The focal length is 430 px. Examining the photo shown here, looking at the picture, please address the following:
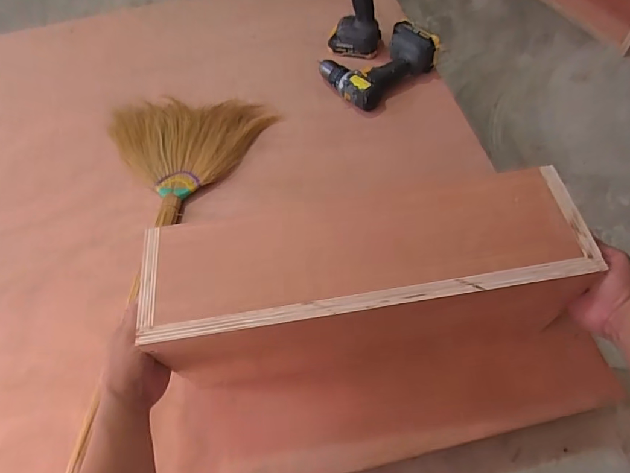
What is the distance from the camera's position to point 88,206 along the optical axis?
2.782 ft

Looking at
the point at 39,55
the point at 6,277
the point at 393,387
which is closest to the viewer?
the point at 393,387

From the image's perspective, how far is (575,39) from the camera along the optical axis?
3.679ft

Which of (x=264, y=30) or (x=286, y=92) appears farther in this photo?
(x=264, y=30)

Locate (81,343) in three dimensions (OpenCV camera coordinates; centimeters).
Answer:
(-37.9, 17.4, 70.5)

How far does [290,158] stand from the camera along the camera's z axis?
0.872 m

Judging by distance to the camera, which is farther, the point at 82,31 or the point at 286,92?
the point at 82,31

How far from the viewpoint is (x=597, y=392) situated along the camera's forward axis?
1.966ft

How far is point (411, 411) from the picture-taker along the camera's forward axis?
603 mm

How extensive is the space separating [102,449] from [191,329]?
0.135 metres

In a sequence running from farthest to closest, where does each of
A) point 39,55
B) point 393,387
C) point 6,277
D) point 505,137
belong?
point 39,55 → point 505,137 → point 6,277 → point 393,387

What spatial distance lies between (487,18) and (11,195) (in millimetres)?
1246

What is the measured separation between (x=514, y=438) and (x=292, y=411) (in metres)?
0.347

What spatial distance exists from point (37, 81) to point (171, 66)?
308mm

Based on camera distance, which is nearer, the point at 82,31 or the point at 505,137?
the point at 505,137

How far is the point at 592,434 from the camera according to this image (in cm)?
65.5

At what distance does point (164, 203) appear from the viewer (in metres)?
0.811

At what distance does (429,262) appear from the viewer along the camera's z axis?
1.620ft

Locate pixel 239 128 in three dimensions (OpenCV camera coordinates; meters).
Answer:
(-0.156, -0.223, 0.893)

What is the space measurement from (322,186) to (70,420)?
55.6cm

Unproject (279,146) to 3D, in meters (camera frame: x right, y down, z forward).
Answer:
(-0.072, -0.185, 0.888)

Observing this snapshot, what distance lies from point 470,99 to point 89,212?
877 mm

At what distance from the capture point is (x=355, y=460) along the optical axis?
0.592 m
